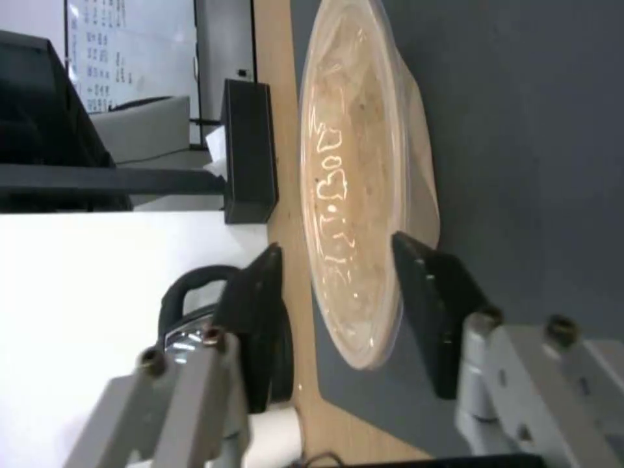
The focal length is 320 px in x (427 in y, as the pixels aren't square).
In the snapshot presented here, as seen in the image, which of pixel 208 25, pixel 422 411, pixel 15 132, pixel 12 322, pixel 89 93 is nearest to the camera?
pixel 422 411

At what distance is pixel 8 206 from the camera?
0.766 metres

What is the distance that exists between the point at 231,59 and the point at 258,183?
2.588m

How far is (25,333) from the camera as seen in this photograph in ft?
1.775

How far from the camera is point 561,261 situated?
0.155 m

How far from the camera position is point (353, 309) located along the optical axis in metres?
0.231

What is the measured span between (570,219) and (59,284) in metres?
0.722

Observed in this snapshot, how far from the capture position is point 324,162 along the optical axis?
273 millimetres

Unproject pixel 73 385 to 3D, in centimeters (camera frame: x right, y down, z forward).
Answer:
(-42.5, 20.0, 55.3)

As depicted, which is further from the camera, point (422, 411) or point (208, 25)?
point (208, 25)

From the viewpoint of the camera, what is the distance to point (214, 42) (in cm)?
276.5

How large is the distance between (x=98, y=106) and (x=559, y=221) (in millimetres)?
2664

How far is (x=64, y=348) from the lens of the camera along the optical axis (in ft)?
1.826

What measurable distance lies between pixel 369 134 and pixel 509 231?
4.30 inches

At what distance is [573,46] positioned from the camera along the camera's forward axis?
146 mm

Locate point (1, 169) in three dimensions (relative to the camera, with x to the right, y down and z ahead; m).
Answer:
(-0.654, -0.107, 0.656)

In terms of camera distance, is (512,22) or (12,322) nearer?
(512,22)

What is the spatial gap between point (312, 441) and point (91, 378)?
1.347ft

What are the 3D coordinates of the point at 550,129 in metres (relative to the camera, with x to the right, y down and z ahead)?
(0.121, -0.041, 0.156)

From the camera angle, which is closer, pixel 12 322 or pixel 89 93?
pixel 12 322

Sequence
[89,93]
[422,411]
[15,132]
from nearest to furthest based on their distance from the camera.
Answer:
[422,411], [15,132], [89,93]

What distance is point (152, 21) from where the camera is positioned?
7.842 feet

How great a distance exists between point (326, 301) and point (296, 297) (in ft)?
0.946
